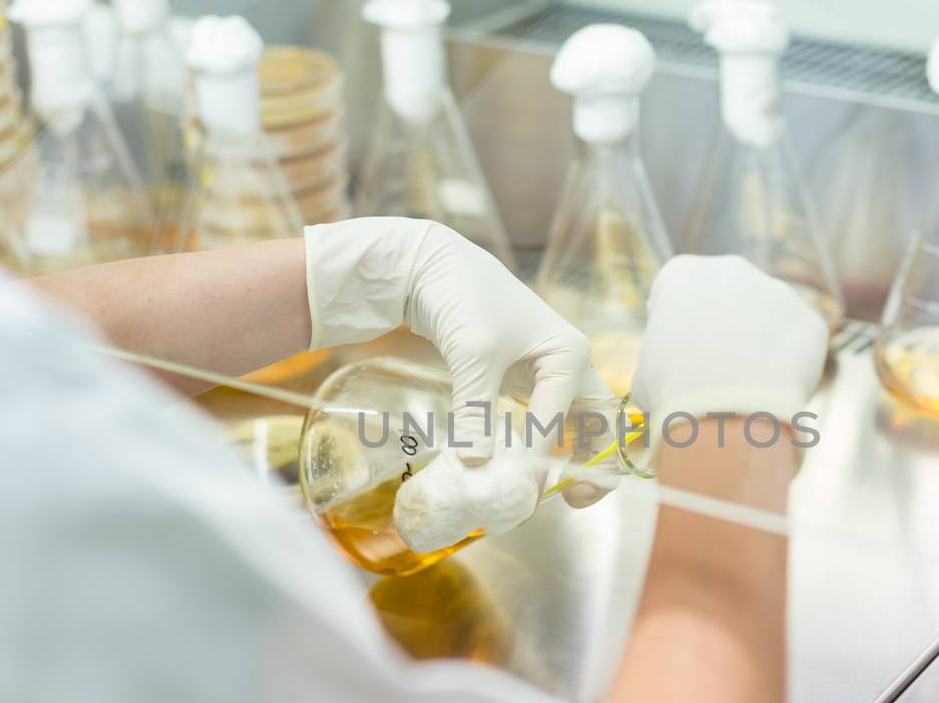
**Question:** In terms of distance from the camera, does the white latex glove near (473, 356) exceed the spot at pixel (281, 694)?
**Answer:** Yes.

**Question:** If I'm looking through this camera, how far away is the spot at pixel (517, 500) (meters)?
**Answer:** 0.993 m.

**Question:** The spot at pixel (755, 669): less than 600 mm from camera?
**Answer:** No.

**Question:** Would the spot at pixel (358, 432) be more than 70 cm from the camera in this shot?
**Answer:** Yes.

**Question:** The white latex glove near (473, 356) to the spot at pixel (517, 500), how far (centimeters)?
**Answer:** 8.3 cm.

